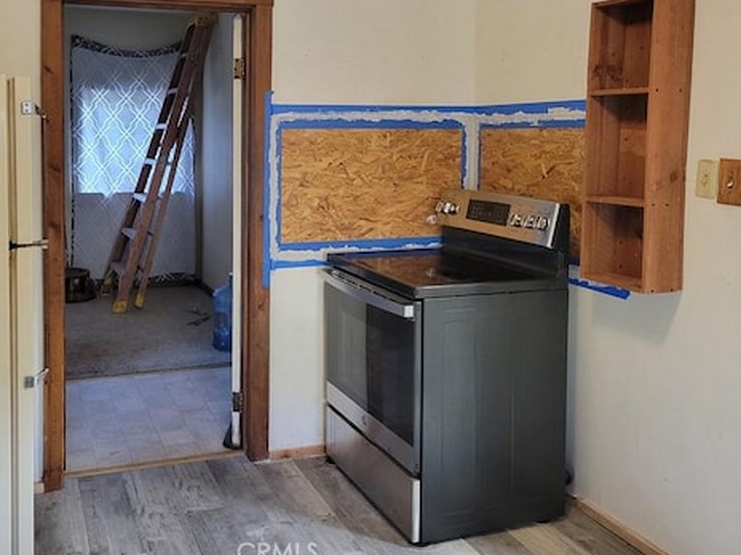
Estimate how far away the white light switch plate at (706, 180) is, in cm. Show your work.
Edge pixels: (707, 159), (705, 199)
Real span ≈ 12.1 cm
Span in the image = √((707 - 705)² + (199 - 159)²) = 40 px
Focal length ≈ 750 px
Distance = focal length · real span / span in the image = 750 · 12.1 / 40 = 226.9 cm
